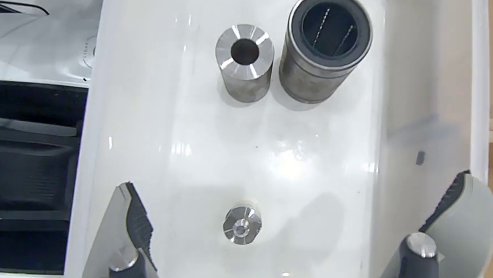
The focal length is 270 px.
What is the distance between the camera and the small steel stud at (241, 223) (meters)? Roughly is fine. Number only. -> 0.17
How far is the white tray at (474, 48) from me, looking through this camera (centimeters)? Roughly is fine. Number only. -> 14
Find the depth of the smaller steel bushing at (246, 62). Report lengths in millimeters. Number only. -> 181
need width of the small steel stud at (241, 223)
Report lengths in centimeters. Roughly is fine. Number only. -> 2
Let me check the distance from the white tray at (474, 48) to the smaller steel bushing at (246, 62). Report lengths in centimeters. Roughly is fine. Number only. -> 13
